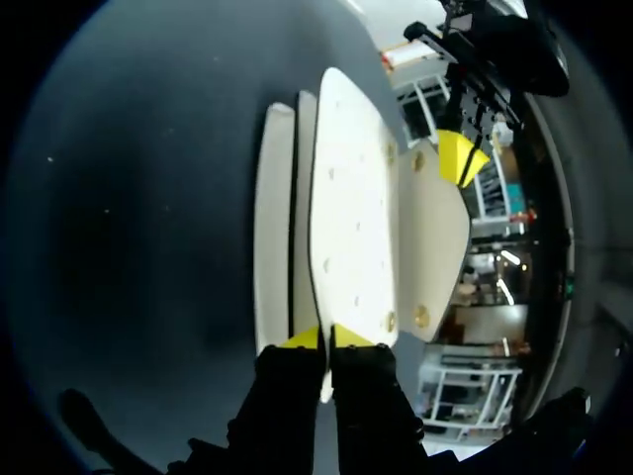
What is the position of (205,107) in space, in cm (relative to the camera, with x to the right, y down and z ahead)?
(-7.5, -8.7, 9.5)

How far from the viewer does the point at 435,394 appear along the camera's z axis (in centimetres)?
248.7

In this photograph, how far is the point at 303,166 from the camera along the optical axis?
14.0 centimetres

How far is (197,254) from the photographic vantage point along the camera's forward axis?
94 mm

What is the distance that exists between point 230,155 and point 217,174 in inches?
0.64

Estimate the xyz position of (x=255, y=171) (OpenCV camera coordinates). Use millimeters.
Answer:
(-45, -48, 126)

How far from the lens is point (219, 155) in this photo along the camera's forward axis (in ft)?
0.346

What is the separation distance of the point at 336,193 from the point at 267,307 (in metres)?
0.079

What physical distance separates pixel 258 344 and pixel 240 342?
0.040 feet

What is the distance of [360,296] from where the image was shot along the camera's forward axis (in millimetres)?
131

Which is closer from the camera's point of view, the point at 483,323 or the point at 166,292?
the point at 166,292

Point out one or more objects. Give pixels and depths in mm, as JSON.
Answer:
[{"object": "bag", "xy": [351, 219], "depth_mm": 125}]

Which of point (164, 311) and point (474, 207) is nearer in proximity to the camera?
point (164, 311)

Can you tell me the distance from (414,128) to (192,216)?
12.570 feet

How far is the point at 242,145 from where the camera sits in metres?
0.118

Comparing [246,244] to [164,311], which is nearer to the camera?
[164,311]

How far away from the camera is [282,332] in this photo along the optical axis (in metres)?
0.124

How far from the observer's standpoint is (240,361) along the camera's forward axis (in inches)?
4.15
